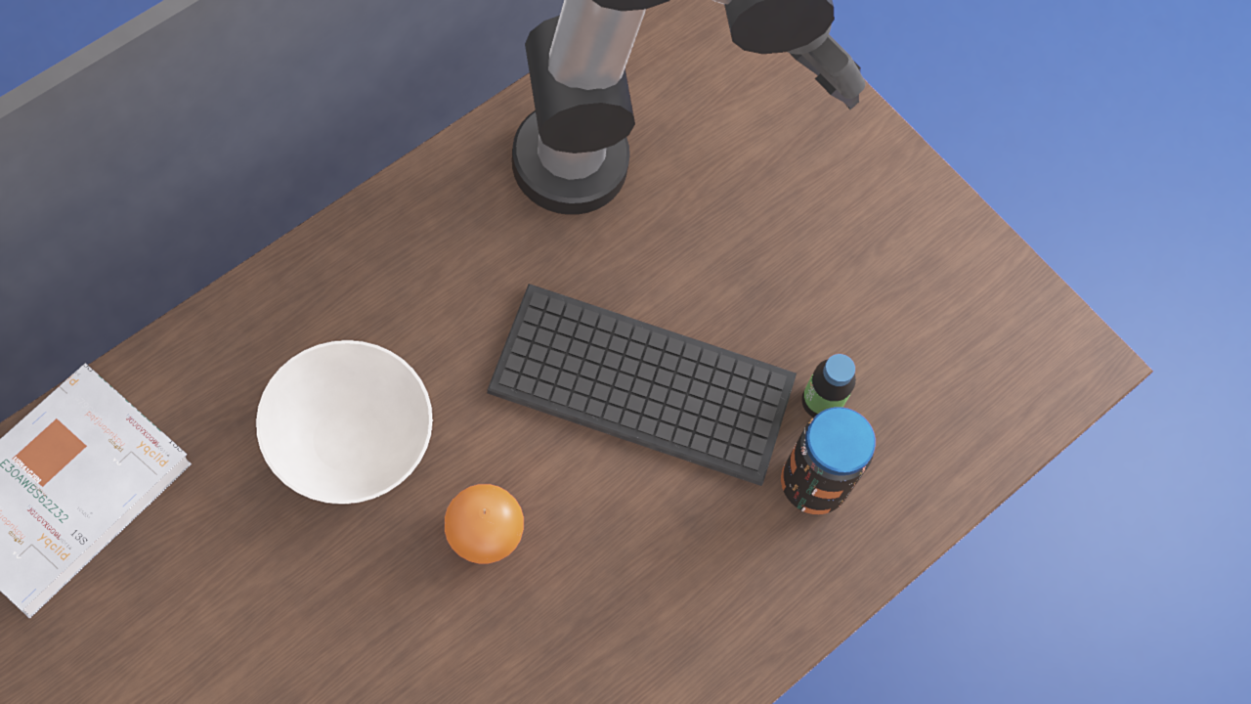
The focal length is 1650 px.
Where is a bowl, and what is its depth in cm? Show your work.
Position in the image: (344, 421)
Opposite edges: (257, 421), (431, 421)
Span in the image = 431 - 257 = 174 px
Actual span ≈ 17.2 cm
Distance = focal length · actual span / span in the image = 1650 · 17.2 / 174 = 163.1 cm
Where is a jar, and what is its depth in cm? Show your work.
Position in the image: (828, 461)
Opposite edges: (797, 443), (860, 479)
Span in the image = √((860 - 797)² + (479 - 443)²) = 73 px
Actual span ≈ 7.0 cm
Distance = focal length · actual span / span in the image = 1650 · 7.0 / 73 = 158.2 cm
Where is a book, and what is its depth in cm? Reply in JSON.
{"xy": [74, 484], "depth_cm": 161.2}
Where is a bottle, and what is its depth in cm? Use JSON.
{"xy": [829, 384], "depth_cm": 167.6}
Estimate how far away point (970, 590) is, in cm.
258.9
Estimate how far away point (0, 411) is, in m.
1.979
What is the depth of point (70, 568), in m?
1.593
